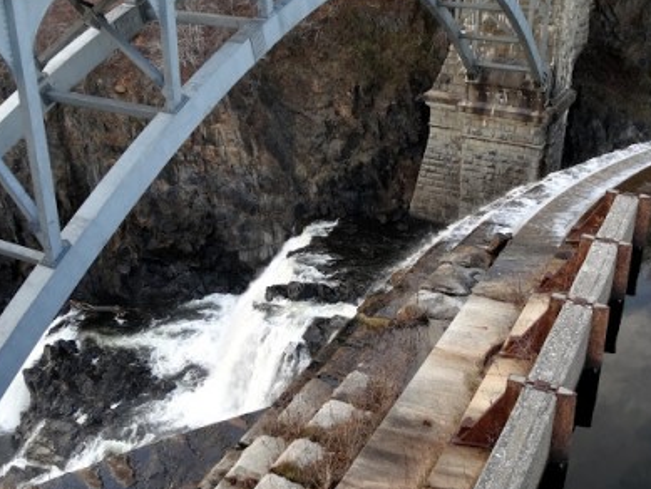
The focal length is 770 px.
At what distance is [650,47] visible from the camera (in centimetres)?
2460

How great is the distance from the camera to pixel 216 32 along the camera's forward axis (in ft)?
84.0

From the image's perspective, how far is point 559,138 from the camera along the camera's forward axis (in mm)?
22924

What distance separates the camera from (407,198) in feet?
81.6

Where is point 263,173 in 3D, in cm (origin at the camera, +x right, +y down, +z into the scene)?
(-191, -220, 2361)

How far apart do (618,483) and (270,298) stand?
12.7 metres

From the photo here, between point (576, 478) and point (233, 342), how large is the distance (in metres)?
11.9

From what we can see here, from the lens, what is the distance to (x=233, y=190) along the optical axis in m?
23.5

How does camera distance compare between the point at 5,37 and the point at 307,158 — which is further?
the point at 307,158

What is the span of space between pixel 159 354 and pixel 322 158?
27.1 ft

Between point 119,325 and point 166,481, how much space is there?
11045 mm

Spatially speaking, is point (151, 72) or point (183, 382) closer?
point (151, 72)

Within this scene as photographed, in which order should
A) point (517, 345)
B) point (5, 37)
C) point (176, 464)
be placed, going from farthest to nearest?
point (176, 464), point (517, 345), point (5, 37)

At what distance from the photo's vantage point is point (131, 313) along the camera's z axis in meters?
21.9

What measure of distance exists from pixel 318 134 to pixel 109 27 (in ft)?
52.7

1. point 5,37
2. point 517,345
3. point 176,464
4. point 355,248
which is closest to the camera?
point 5,37

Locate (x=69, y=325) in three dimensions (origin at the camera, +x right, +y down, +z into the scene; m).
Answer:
(-7.04, 2.21, 21.41)

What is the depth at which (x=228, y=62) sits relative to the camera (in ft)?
31.2

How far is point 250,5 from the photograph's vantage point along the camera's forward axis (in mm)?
26998

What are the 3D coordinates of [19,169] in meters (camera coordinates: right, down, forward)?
(-9.40, -2.30, 23.62)

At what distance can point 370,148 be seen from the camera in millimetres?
24699

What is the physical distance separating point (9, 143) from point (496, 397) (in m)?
5.86
